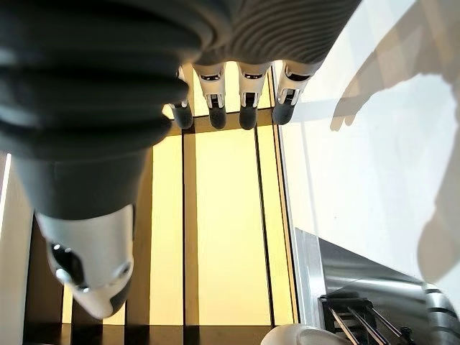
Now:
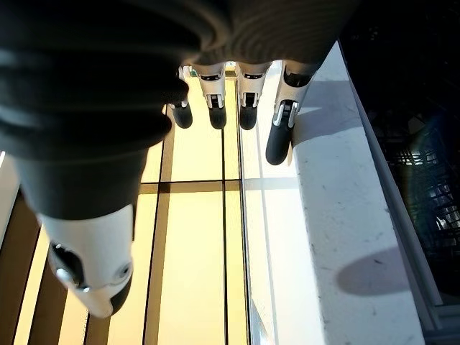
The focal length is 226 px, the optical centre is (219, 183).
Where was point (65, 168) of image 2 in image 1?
on the gripper
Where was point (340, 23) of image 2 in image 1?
on the gripper
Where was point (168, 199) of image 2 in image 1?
[194, 140]
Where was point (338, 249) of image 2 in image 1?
out of view
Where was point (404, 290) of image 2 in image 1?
out of view
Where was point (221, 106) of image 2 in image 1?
on the gripper
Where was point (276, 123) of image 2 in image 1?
moved
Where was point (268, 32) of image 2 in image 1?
on the gripper
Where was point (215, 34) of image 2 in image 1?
on the gripper
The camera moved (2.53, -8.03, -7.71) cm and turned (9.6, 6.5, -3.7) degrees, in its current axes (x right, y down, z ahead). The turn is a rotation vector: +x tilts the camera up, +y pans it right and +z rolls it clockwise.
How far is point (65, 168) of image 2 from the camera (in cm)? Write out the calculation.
In image 1: it moves with the camera, so can't triangulate
Estimated depth ≈ 5.1 cm
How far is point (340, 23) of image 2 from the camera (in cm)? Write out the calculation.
In image 1: it moves with the camera, so can't triangulate
Estimated depth ≈ 6.4 cm
